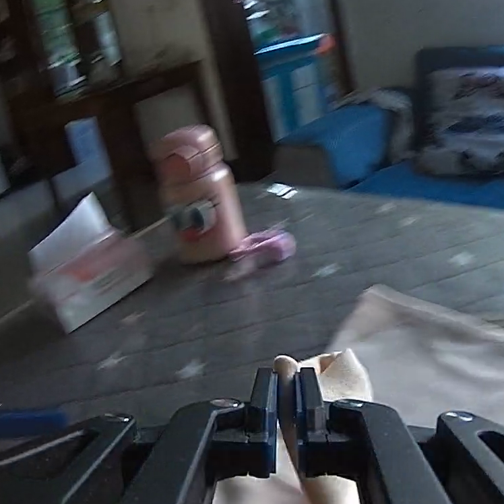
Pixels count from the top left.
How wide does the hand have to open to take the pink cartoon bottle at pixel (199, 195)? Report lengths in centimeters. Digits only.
8.8
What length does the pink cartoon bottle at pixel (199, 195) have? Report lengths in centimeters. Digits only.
15.8
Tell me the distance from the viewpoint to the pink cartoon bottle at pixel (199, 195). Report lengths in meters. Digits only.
0.553
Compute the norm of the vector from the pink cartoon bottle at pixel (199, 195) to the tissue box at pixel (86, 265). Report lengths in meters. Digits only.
0.148
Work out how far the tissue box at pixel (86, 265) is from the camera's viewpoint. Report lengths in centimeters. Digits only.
51.9
